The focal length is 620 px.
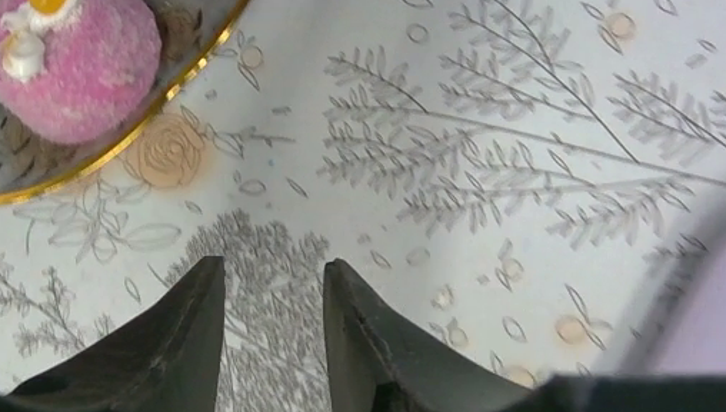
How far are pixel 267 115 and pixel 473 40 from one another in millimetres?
71

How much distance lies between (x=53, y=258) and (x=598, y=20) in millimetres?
200

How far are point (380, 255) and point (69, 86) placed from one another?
111 millimetres

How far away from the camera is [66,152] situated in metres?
0.190

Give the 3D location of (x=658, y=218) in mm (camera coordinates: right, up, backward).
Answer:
(91, -4, -207)

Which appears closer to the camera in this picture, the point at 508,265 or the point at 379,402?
the point at 379,402

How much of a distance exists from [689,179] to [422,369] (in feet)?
0.514

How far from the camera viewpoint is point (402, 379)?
77 mm

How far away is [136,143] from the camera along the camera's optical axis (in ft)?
0.682

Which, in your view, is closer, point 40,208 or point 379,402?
point 379,402

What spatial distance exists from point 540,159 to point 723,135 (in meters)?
0.054

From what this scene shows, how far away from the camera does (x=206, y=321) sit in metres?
0.113

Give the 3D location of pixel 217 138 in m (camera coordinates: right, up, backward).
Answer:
(-0.050, 0.023, -0.208)

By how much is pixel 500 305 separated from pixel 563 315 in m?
0.020

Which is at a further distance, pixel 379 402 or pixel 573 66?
pixel 573 66

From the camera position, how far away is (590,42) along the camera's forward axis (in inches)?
8.04

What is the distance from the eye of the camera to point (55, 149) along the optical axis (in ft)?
0.629

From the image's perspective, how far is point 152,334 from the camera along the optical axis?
92mm

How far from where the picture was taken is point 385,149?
0.679ft

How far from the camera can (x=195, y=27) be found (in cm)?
20.1

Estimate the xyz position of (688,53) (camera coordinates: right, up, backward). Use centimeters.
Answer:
(9.9, 4.7, -20.4)
